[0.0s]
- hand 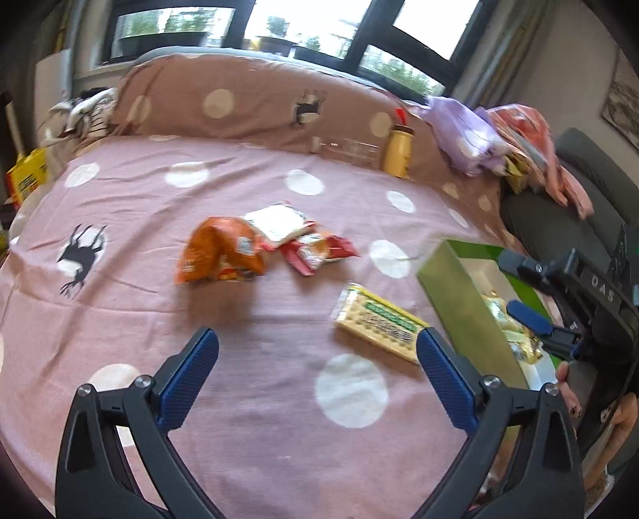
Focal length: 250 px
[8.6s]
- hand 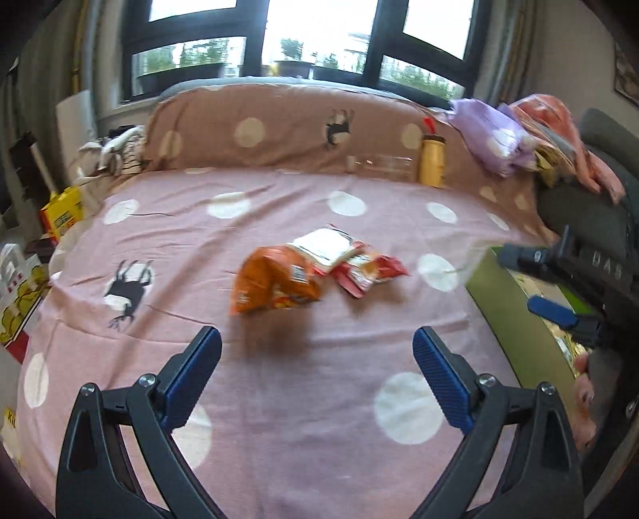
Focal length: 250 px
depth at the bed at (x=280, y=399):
17.5 centimetres
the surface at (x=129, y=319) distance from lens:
19.4 centimetres
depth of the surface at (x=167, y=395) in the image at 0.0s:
6.1 centimetres
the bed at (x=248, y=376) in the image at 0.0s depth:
17.7 centimetres
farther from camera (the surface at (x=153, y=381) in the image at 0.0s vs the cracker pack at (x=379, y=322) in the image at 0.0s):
the cracker pack at (x=379, y=322) in the image at 0.0s
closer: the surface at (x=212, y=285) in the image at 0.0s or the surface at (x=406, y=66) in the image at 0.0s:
the surface at (x=212, y=285) in the image at 0.0s
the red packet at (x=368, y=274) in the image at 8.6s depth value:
27.2 centimetres
